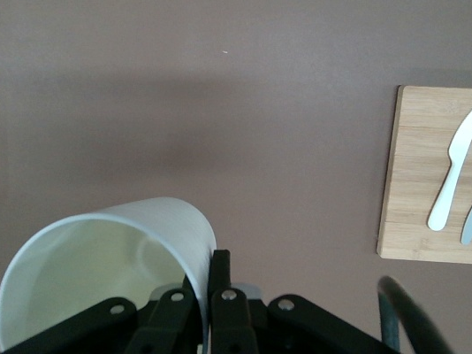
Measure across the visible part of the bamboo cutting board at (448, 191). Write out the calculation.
True span ~ 23.7 cm
Endpoints: (445, 261), (453, 88)
Span in pixels = sqrt((453 - 445)**2 + (261 - 88)**2) = 173 px
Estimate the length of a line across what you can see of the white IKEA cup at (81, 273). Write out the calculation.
True span ~ 8.7 cm
Endpoints: (4, 274), (207, 273)
Span in pixels = sqrt((207 - 4)**2 + (274 - 273)**2) = 203 px
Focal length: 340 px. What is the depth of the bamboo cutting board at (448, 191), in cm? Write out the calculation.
Distance = focal length * true span / span in pixels = 340 * 23.7 / 173 = 46.6 cm
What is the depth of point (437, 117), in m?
0.433
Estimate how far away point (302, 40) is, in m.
0.436
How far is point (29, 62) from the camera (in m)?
0.458
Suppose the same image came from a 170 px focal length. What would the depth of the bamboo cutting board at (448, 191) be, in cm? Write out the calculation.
Distance = focal length * true span / span in pixels = 170 * 23.7 / 173 = 23.3 cm
